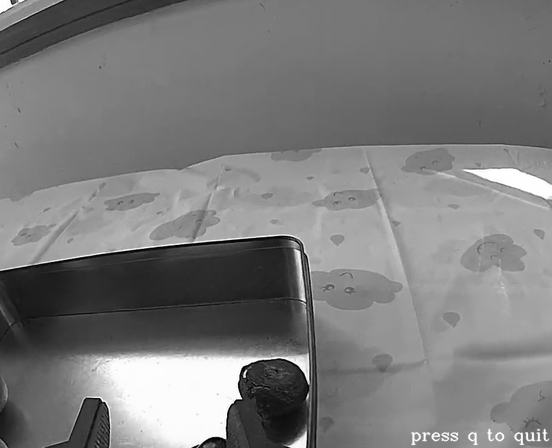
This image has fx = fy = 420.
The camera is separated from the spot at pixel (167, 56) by 23.1 inches.
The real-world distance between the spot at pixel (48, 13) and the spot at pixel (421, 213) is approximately 23.9 inches.
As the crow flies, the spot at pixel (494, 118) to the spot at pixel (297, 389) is 21.9 inches.
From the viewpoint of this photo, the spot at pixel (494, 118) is 22.2 inches away.
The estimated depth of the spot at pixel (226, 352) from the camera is 9.3 inches.
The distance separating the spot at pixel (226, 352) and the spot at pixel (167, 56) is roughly 19.6 inches.
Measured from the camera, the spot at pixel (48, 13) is 21.6 inches away.
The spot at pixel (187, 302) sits 10.8 inches from the camera.
